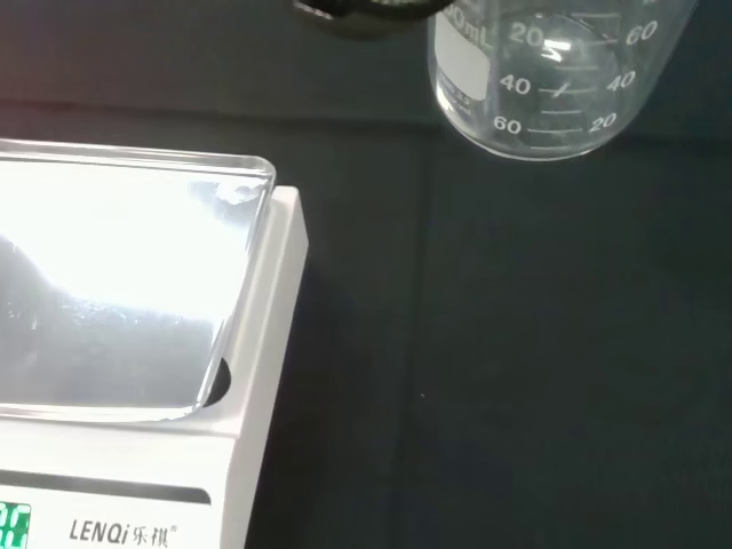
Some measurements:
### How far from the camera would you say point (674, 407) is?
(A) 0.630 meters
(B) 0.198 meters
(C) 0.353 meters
(C) 0.353 meters

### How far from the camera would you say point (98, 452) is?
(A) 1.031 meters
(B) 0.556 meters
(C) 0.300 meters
(C) 0.300 meters

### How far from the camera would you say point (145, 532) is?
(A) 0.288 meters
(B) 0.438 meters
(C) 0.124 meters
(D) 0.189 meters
(A) 0.288 meters

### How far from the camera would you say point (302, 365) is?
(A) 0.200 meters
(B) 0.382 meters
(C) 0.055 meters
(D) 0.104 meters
(B) 0.382 meters

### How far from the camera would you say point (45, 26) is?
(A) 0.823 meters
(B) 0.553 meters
(B) 0.553 meters

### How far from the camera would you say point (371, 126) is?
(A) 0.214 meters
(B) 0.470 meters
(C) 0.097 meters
(B) 0.470 meters

